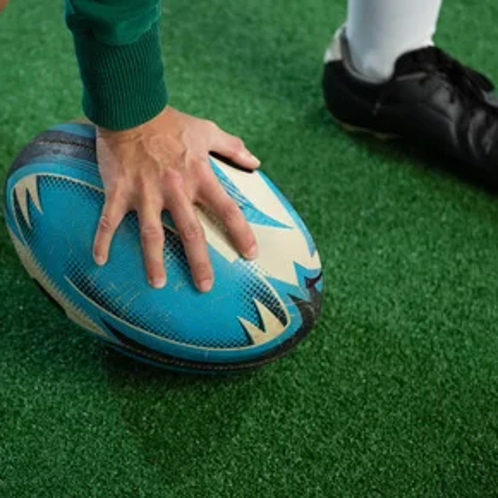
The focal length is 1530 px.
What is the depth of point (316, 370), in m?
1.280
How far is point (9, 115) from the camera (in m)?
1.525
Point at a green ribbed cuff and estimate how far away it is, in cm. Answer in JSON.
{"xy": [122, 79], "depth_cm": 118.8}
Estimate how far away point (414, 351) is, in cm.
129.9
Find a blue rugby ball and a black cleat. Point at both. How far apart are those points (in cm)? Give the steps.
Blue rugby ball: pixel (124, 287), depth ~ 119.8 cm
Black cleat: pixel (464, 124), depth ~ 144.2 cm
Gap in the image plane ~ 35.2 cm
Depth gap = 144.2 - 119.8 = 24.4 cm
Total distance = sqrt(gap in the image plane**2 + depth gap**2) = sqrt(35.2**2 + 24.4**2) = 42.8 cm
